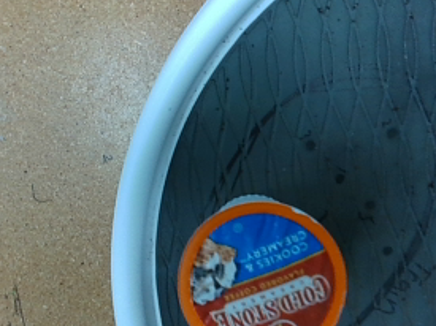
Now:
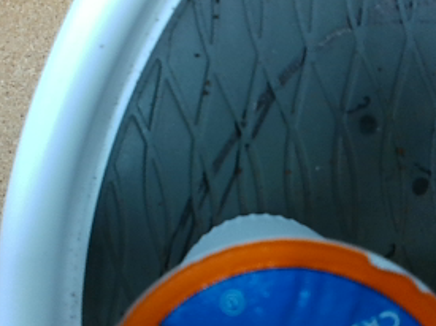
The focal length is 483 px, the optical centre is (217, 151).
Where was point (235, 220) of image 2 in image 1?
[239, 198]
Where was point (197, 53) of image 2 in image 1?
[217, 107]
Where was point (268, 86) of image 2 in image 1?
[256, 125]
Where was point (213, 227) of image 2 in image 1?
[227, 201]
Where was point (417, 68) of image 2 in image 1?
[336, 115]
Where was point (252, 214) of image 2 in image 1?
[248, 194]
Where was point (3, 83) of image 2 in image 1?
[62, 99]
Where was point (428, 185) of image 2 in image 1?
[344, 178]
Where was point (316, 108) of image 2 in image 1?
[282, 136]
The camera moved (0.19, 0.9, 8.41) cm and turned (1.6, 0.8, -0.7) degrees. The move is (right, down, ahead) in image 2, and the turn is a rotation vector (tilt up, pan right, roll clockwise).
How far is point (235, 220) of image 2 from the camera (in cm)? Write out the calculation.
In image 1: (239, 198)
Lens distortion: small
Corrected for the turn = (239, 198) rotated by (-1.6, -0.8, 0.7) degrees = (232, 212)
Disparity in y = 212 − 220 = -8 px, too small to triangulate
Depth ≈ 10.0 cm
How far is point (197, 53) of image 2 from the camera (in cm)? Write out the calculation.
In image 1: (217, 107)
Lens distortion: small
Corrected for the turn = (217, 107) rotated by (-1.6, -0.8, 0.7) degrees = (211, 121)
Disparity in y = 121 − 53 = 68 px
Pixels from centre = 121 − 151 = -30 px
Depth = (focal length × move down − pixels from centre × move ahead) ÷ disparity = (483 × 0.9 − (-30) × 8.41) ÷ 68 = (434.7 − (-252.3)) ÷ 68 = 687 ÷ 68 = 10.1 cm
